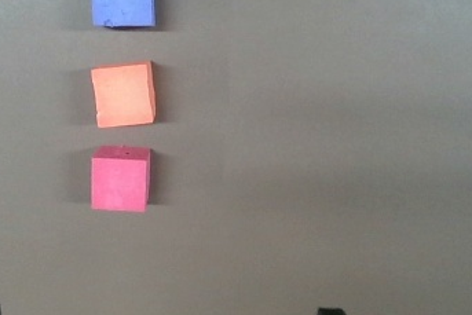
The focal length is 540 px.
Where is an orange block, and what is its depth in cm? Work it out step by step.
Location: (123, 85)
Opposite edges: (121, 65), (127, 124)
Apparent size = √((127 - 121)² + (124 - 65)²) = 59 px
Physical size ≈ 6.3 cm
Distance = focal length × physical size / apparent size = 540 × 6.3 / 59 = 57.7 cm
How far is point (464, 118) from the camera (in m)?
0.634
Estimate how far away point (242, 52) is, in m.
0.615
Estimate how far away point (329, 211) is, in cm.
65.4
